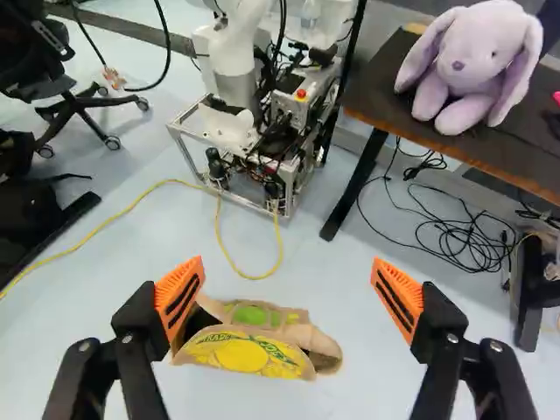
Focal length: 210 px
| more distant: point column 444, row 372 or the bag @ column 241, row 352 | The bag @ column 241, row 352. |
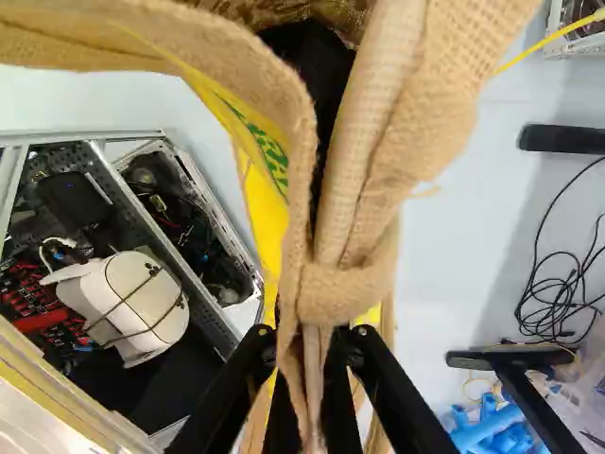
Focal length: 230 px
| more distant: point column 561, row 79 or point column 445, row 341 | Point column 445, row 341. |
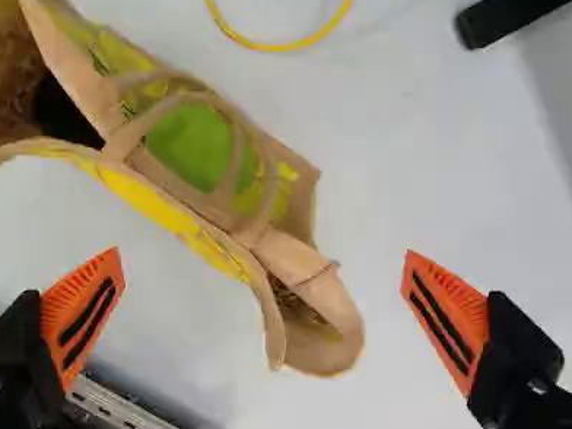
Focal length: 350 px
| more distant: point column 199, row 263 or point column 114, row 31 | Point column 199, row 263. |
